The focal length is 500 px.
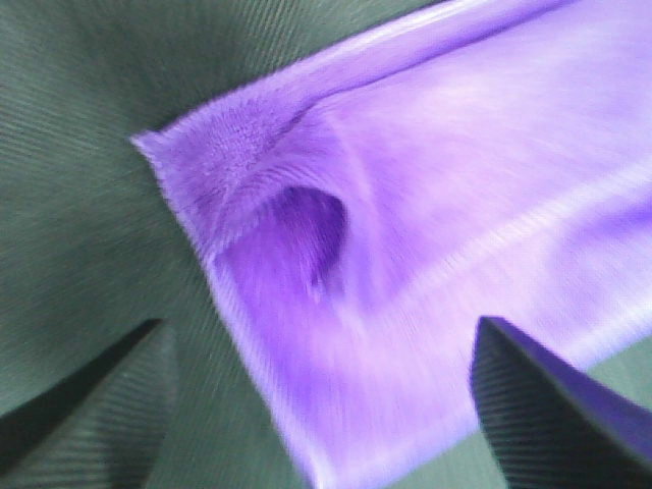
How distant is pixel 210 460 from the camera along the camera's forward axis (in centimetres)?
18.7

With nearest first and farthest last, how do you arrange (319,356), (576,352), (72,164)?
(72,164) < (319,356) < (576,352)

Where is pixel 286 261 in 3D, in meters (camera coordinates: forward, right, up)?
(0.181, -0.013, -0.014)

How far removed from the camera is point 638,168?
0.21m

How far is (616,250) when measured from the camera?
0.700ft

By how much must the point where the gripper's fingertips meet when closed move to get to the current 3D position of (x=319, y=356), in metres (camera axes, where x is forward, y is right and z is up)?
(0.068, -0.002, -0.018)

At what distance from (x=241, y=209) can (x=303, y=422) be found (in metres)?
0.08

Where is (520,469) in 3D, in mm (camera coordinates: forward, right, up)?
(98, 38, -48)

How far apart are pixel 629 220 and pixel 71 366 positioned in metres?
0.22

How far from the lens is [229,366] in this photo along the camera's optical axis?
7.26 inches

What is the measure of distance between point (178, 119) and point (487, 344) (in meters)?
0.12

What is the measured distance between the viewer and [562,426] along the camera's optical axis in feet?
0.27

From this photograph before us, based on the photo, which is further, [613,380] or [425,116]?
[613,380]

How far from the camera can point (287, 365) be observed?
18.6 cm

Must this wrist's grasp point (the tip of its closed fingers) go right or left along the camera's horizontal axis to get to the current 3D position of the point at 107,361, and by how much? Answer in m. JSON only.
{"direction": "left", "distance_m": 0.040}

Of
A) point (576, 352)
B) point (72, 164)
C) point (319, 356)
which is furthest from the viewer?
point (576, 352)

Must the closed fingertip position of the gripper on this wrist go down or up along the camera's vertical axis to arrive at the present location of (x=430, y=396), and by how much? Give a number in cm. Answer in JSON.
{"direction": "down", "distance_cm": 3.9}

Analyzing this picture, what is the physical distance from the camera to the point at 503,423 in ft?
0.34

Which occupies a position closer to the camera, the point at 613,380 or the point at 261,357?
the point at 261,357

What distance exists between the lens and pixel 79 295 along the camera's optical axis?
170mm

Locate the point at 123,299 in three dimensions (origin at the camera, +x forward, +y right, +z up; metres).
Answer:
(0.173, -0.068, -0.026)

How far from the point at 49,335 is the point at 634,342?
0.23 metres

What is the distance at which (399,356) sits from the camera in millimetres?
198

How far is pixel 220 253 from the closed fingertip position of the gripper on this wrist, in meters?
0.07

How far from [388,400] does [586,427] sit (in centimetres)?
13.2

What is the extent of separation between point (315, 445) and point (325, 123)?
0.12m
